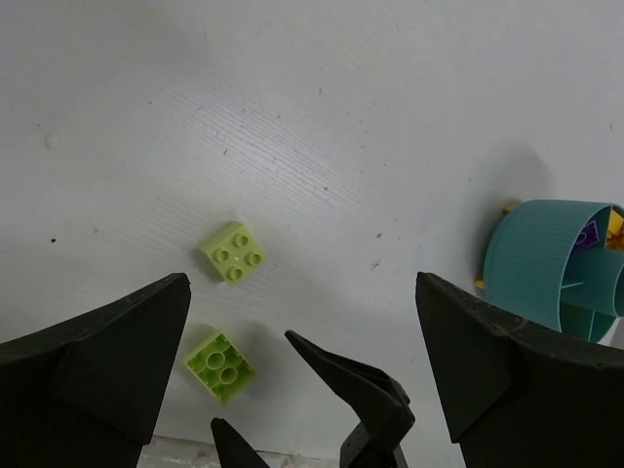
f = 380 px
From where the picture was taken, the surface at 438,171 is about 14.3 in away.
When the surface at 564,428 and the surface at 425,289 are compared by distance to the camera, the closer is the surface at 564,428.
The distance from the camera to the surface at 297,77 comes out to 10.8 in.
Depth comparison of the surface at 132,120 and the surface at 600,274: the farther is the surface at 600,274.
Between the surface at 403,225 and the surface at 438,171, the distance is 2.6 in.
